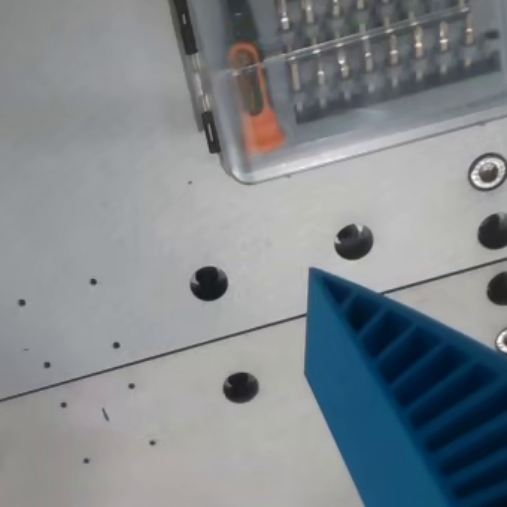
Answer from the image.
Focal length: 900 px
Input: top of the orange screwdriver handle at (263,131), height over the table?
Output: It reaches 0.021 m.
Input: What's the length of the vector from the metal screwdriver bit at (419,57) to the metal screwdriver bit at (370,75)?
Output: Just about 0.021 m.
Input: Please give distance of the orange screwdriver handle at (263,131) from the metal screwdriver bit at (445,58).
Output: I'd say 0.079 m.
